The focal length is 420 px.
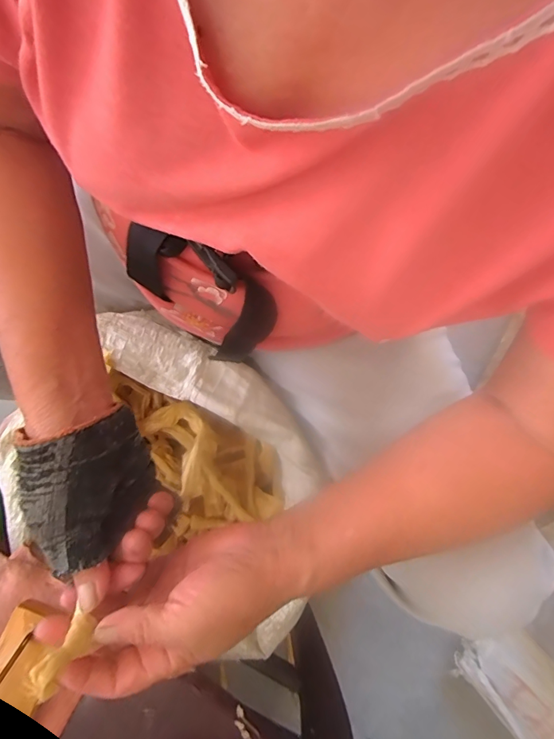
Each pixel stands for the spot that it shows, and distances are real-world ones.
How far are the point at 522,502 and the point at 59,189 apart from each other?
0.366 meters

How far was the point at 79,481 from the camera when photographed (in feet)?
0.820

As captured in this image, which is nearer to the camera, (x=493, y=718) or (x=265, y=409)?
(x=265, y=409)

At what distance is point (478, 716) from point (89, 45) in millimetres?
970

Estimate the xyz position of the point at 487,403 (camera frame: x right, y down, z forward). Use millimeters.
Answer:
(146, 23, 295)

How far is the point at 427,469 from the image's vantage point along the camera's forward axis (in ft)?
0.880

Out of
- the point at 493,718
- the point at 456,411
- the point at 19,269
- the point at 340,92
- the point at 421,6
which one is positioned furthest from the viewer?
the point at 493,718

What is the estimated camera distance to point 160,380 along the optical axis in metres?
0.432

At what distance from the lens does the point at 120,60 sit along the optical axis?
16.4 centimetres

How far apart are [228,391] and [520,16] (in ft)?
1.143

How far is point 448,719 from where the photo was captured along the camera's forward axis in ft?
2.310

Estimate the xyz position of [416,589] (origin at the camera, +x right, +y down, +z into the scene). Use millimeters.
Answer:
(107, 169, 325)

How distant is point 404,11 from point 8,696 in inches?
18.25

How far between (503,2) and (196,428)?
1.298 ft

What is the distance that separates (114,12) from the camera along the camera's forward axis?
152mm

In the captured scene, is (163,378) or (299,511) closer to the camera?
(299,511)

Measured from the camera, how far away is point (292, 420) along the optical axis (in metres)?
0.421

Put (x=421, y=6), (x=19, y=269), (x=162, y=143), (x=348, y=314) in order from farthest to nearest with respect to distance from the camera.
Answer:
(x=19, y=269) > (x=348, y=314) > (x=162, y=143) > (x=421, y=6)

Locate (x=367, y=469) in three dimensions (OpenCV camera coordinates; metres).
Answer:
(0.063, 0.070, 0.296)

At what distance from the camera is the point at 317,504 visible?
282 millimetres

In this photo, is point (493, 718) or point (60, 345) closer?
point (60, 345)

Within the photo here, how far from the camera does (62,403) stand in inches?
10.39

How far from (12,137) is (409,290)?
0.846 ft
